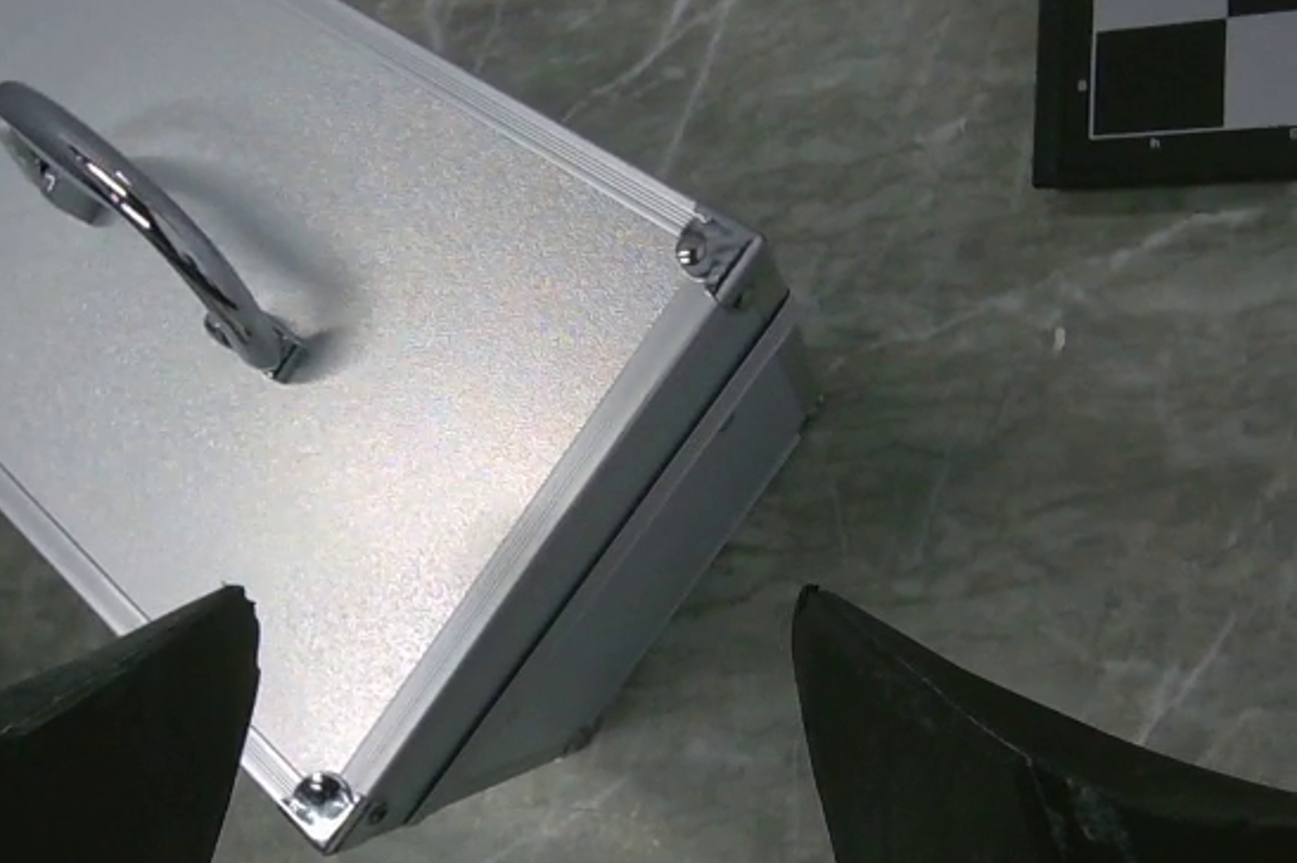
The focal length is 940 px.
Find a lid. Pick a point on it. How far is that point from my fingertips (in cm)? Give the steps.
Where the fingertips would meet: pixel (522, 610), depth: about 14.9 cm
Lid: pixel (473, 273), depth: about 20.4 cm
Forward = object depth - fingertip depth = 20.4 - 14.9 = 5.5 cm
Right of the fingertips: about -1.3 cm
Down from the fingertips: about -6.7 cm
Straight-line distance = sqrt(forward^2 + right^2 + down^2) = sqrt(5.5^2 + (-1.3)^2 + (-6.7)^2) = 8.8 cm
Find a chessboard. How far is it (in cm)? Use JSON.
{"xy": [1167, 24], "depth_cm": 28.8}
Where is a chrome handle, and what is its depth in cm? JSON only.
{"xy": [72, 164], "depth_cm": 19.1}
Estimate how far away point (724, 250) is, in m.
0.186
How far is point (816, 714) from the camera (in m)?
0.135
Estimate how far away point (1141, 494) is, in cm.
29.2
